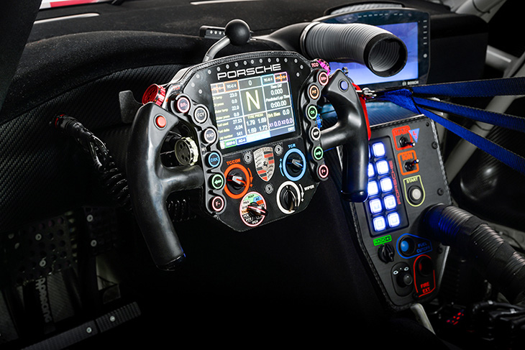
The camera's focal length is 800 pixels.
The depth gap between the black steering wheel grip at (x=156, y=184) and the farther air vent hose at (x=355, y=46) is fourteen centimetres.
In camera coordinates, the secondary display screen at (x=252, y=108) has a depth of one hundred three centimetres.
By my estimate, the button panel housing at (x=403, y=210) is one hundred thirty-five centimetres from the camera.
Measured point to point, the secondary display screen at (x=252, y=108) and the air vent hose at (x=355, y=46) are seventeen centimetres apart.
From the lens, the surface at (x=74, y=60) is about one hundred seven centimetres away.
